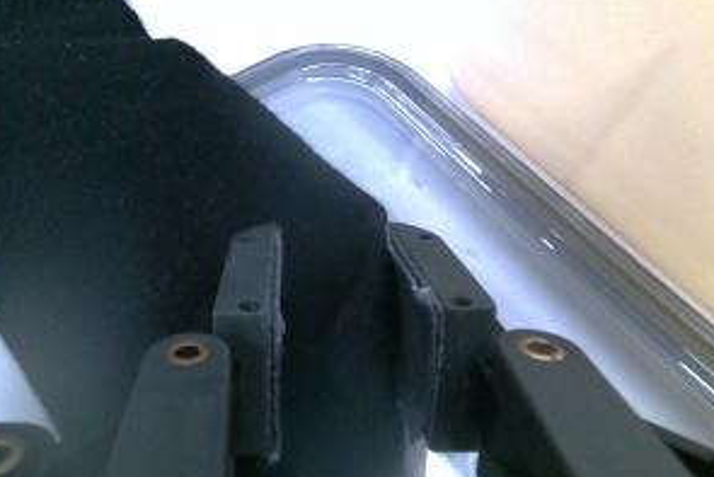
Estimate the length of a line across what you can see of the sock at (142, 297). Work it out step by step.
Physical size ~ 7.1 cm
Edges: (30, 381), (324, 164)
Size in pixels = sqrt((324 - 30)**2 + (381 - 164)**2) = 365 px
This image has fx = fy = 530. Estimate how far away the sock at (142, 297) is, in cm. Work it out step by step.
Distance = focal length * physical size / size in pixels = 530 * 7.1 / 365 = 10.3 cm
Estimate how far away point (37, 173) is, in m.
0.109
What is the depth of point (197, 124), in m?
0.121
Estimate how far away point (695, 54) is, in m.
0.088
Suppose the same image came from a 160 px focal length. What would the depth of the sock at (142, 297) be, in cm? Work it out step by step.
Distance = focal length * physical size / size in pixels = 160 * 7.1 / 365 = 3.1 cm
